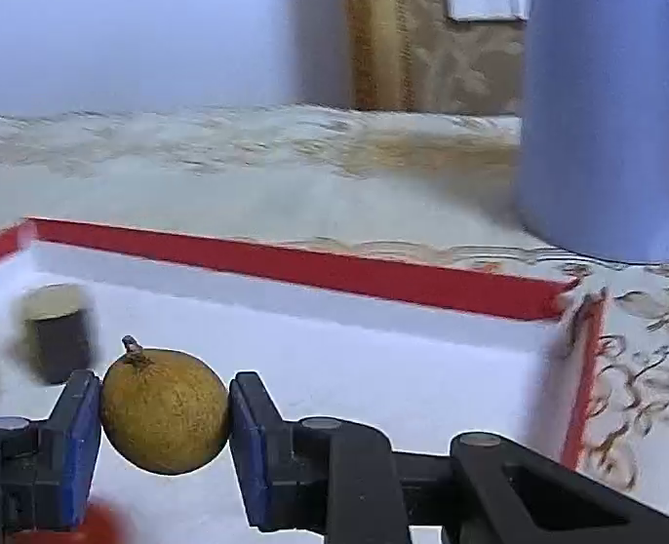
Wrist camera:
Along the camera's viewing axis, the red tray at (299,263) is 35 centimetres out.
The z-distance from the camera to the brown round fruit at (165,411) is 12 centimetres.
Looking through the camera, the surface at (395,395) is about 30 centimetres away.
Between the surface at (423,286) and the surface at (292,509), the one that lies farther from the camera is the surface at (423,286).
The distance from the surface at (498,453) to the surface at (63,75) is 104 centimetres.
As far as I can tell, the surface at (26,458) is 9 centimetres from the camera.
